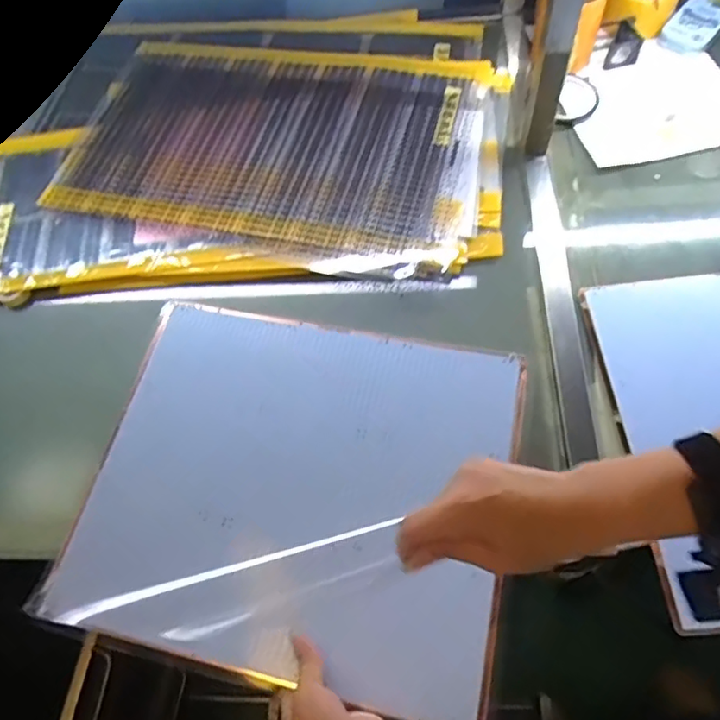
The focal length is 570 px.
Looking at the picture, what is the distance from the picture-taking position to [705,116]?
798 mm

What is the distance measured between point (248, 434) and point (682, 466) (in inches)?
15.66

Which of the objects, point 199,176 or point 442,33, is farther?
point 442,33

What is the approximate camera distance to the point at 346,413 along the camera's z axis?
58.4 centimetres

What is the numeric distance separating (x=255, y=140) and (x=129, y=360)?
32.9 cm

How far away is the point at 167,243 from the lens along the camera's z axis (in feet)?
2.288

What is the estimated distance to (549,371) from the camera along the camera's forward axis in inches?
23.65

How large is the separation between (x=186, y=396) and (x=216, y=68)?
501mm

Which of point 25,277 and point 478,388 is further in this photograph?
point 25,277

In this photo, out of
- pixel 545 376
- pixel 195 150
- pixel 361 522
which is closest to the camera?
pixel 361 522

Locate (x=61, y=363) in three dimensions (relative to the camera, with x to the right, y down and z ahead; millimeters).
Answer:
(-346, 5, 666)

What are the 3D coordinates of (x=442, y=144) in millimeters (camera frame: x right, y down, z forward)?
(105, -273, 729)

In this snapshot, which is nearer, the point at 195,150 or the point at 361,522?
the point at 361,522

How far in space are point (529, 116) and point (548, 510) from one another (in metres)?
0.523

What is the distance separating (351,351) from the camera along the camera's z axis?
619mm

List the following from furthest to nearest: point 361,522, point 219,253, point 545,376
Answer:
point 219,253 > point 545,376 > point 361,522

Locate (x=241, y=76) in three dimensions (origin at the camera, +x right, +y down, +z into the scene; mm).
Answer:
(-168, -400, 812)

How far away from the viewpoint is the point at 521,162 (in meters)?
0.726

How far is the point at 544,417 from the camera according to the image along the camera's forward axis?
1.883ft

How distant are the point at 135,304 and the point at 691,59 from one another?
795 millimetres

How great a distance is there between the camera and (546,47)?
61.5cm

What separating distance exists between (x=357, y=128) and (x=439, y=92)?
0.403 feet

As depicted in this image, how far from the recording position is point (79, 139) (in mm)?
795
